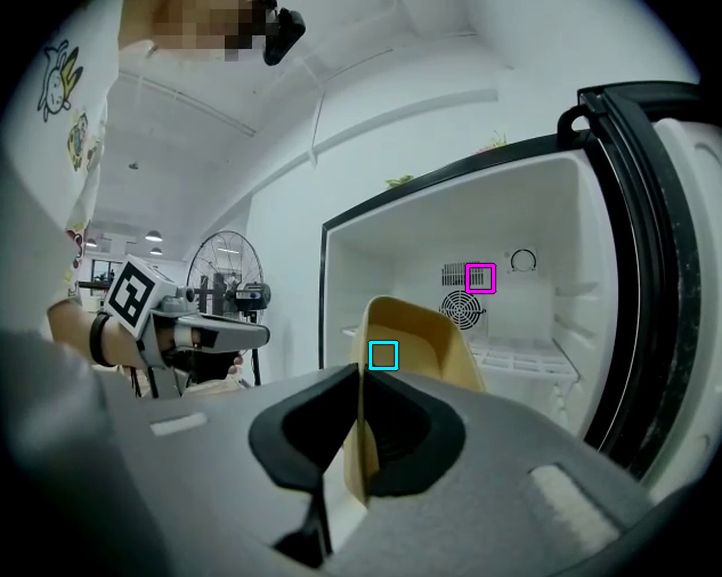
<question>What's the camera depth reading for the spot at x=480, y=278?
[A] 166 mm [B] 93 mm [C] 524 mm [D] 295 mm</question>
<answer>[D] 295 mm</answer>
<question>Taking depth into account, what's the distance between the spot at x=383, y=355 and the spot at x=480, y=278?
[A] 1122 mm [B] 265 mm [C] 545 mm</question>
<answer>[B] 265 mm</answer>
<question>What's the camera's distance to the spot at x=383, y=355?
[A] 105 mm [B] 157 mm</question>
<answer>[B] 157 mm</answer>
